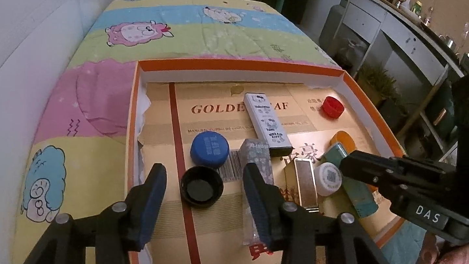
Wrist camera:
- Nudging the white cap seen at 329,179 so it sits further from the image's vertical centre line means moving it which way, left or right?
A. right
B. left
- A
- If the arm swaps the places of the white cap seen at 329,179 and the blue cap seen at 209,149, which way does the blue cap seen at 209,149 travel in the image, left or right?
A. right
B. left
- A
